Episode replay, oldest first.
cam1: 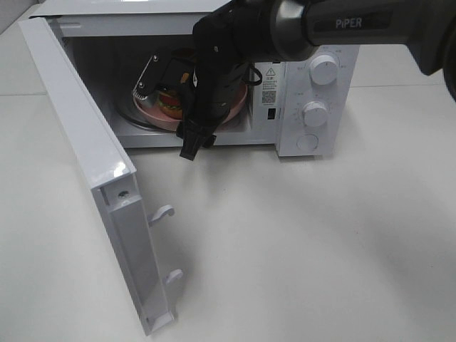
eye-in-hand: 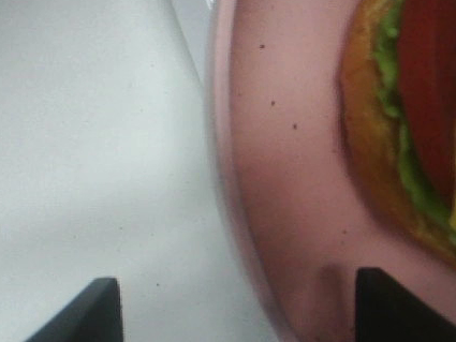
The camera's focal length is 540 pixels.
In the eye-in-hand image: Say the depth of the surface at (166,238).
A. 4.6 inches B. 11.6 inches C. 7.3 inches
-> C. 7.3 inches
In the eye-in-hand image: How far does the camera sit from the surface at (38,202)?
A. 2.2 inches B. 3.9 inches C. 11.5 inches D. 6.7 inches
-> D. 6.7 inches
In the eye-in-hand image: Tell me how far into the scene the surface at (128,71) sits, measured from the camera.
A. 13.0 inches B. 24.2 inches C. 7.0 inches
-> C. 7.0 inches
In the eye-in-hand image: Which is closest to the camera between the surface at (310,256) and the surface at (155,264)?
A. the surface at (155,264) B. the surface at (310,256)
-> B. the surface at (310,256)
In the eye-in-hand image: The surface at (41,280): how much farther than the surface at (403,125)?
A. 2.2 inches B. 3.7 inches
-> A. 2.2 inches
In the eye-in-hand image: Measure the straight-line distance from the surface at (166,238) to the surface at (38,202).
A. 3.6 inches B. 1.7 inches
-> B. 1.7 inches
